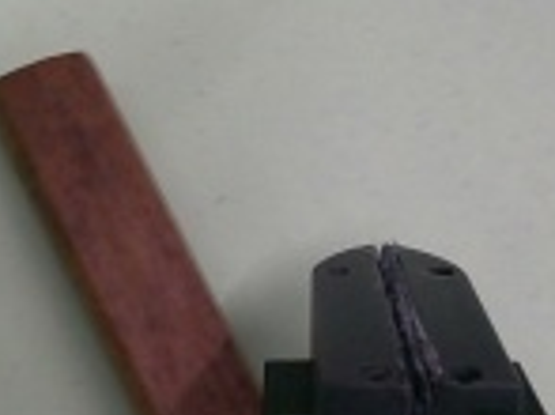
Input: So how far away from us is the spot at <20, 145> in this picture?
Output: 4.6in
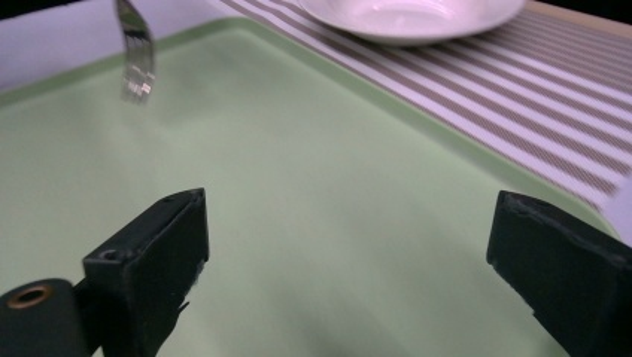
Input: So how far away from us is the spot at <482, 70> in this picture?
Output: 10.8in
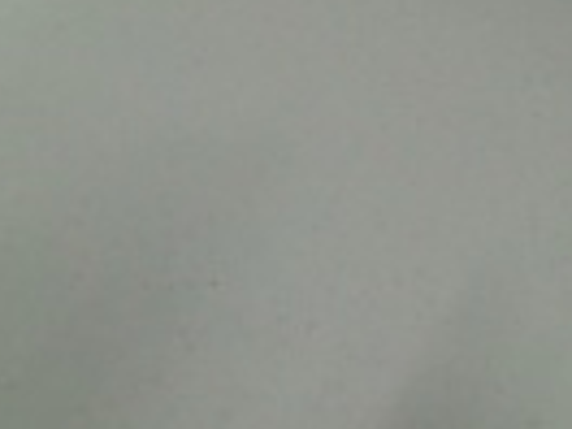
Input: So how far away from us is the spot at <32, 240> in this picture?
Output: 6.7in
